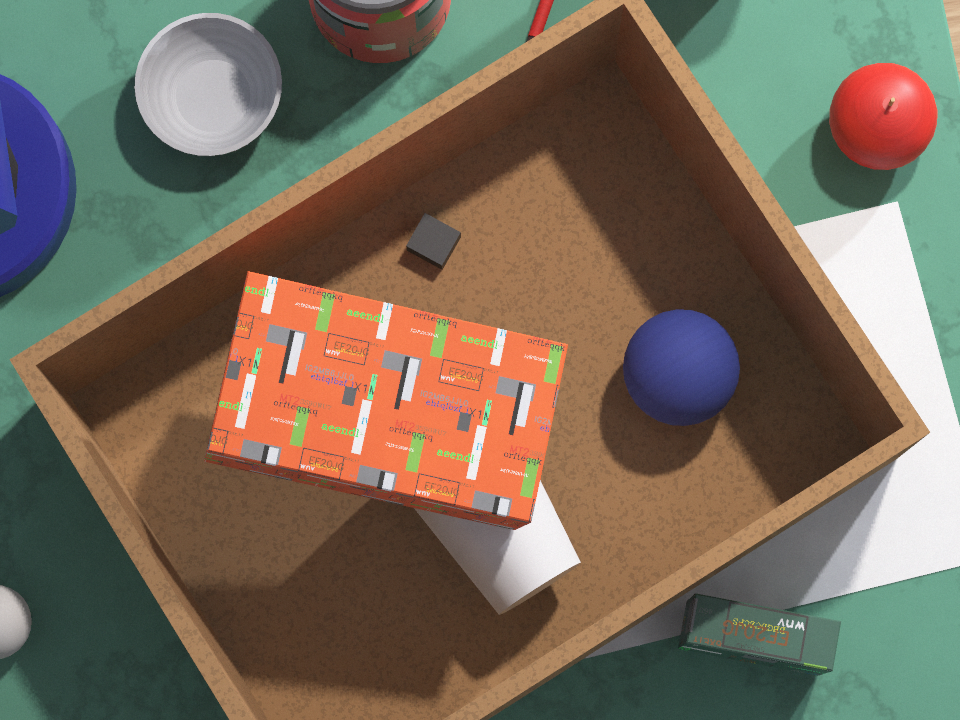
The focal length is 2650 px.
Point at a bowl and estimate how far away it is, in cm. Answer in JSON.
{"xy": [208, 84], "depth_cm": 158.4}
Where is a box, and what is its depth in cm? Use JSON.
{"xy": [759, 635], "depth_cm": 146.5}
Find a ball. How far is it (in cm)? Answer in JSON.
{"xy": [681, 367], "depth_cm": 148.9}
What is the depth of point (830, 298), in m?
1.443
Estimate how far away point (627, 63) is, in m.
1.555
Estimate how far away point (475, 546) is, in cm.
147.6
